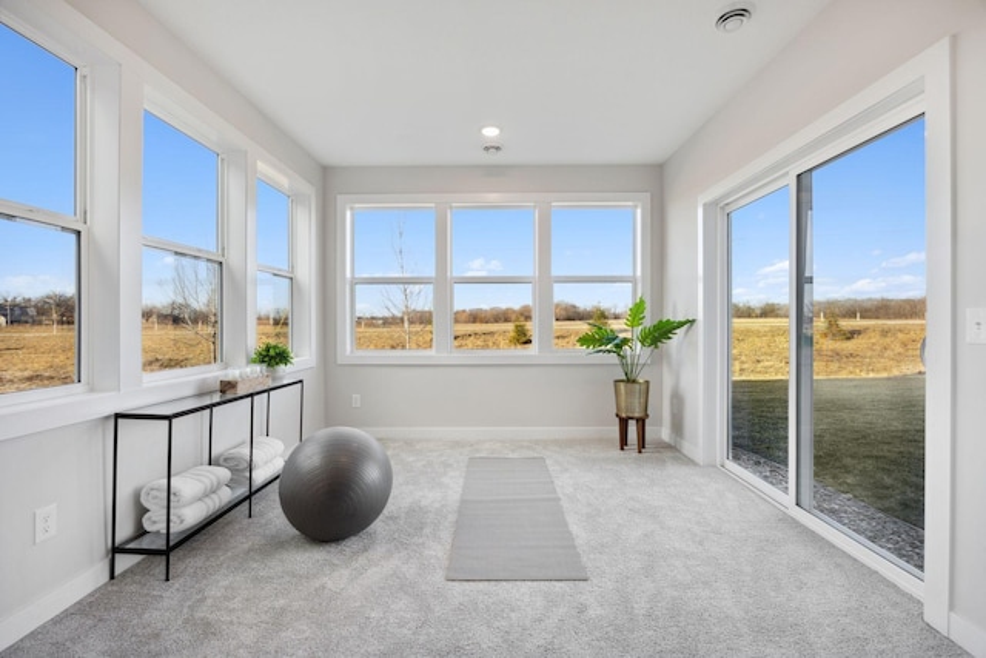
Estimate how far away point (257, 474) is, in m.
2.98
